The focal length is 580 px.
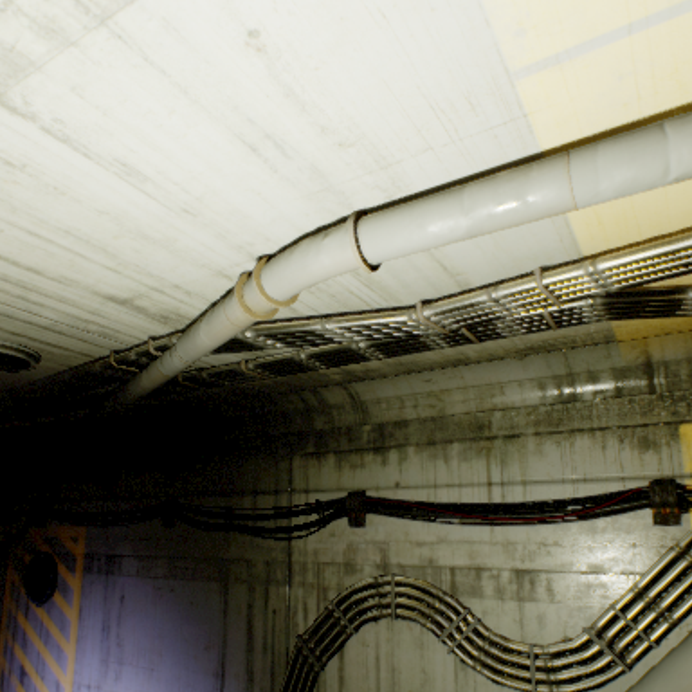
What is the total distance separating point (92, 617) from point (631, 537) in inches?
290

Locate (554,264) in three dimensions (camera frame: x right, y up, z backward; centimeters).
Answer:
(129, 49, -375)

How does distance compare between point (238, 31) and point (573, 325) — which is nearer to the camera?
point (238, 31)

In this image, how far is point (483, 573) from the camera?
5543mm

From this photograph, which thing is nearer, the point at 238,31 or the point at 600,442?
the point at 238,31

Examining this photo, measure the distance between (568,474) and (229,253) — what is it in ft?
12.5

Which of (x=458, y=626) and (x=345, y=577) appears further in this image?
(x=345, y=577)

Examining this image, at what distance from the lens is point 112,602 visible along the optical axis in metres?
7.91

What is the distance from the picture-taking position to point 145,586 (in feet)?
25.2

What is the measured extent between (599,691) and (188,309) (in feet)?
15.5

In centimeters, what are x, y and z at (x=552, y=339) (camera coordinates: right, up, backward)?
(178, 3, -513)

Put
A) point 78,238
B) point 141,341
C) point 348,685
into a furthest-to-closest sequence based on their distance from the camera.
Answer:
1. point 348,685
2. point 141,341
3. point 78,238

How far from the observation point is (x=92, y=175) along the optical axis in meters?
2.79

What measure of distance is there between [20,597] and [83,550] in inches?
69.4

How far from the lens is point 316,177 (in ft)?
9.35

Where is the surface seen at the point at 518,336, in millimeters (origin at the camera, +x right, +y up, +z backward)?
(1453, 57, -5028)

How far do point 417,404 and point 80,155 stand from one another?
4.48m

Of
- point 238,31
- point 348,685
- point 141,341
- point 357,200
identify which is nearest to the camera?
point 238,31

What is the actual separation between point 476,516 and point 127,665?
547cm

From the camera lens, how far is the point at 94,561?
833 cm

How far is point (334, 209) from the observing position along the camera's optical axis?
10.2ft

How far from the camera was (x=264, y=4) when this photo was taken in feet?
6.48

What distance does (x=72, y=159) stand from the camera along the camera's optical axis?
267 centimetres
